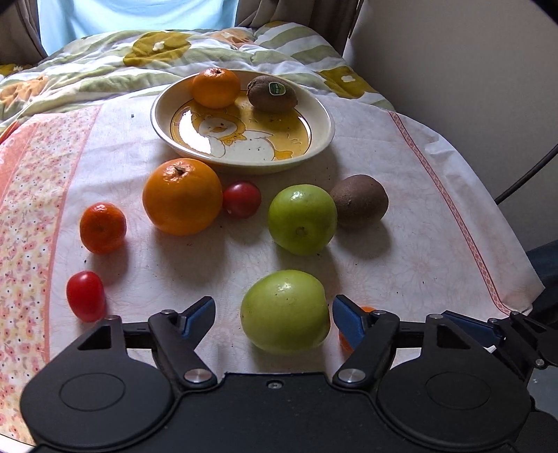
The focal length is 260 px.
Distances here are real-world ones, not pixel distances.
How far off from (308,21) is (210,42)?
655 millimetres

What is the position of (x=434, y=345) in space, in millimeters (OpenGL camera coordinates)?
(54, -35, -71)

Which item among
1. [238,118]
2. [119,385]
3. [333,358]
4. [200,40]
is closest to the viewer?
[119,385]

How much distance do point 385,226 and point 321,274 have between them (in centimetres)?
9.6

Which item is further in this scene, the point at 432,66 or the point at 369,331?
the point at 432,66

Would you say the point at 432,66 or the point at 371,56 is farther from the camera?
the point at 371,56

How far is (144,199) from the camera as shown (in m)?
0.17

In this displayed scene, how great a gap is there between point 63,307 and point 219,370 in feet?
0.43

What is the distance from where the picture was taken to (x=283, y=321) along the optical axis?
12.7cm

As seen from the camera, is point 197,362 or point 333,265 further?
point 333,265

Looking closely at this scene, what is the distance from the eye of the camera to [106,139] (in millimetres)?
235

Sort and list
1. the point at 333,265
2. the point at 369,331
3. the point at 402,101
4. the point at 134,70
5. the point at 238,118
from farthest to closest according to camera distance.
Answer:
the point at 402,101, the point at 134,70, the point at 238,118, the point at 333,265, the point at 369,331

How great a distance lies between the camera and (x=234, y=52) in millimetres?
667

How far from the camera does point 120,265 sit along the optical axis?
17.4 centimetres

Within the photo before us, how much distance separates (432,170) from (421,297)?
21.6 centimetres

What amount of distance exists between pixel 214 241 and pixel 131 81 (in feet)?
2.32

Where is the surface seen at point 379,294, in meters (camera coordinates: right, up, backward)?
(0.089, -0.045, -0.206)

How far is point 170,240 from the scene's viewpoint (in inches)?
7.61

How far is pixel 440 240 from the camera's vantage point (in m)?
0.26

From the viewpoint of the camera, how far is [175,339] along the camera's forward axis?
8.0 centimetres

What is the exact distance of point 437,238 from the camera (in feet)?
0.84

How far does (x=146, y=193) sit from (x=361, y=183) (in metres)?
0.17

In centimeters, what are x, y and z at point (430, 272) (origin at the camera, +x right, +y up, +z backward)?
(15.9, -3.1, -23.0)
